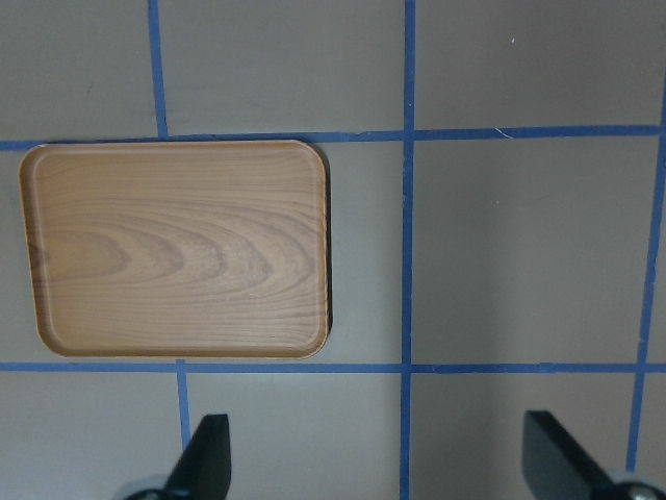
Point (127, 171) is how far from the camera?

489 mm

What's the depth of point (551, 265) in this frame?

487 mm

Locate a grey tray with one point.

not in this picture

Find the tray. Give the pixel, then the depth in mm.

(178, 251), 501 mm

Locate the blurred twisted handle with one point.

no blurred twisted handle in view

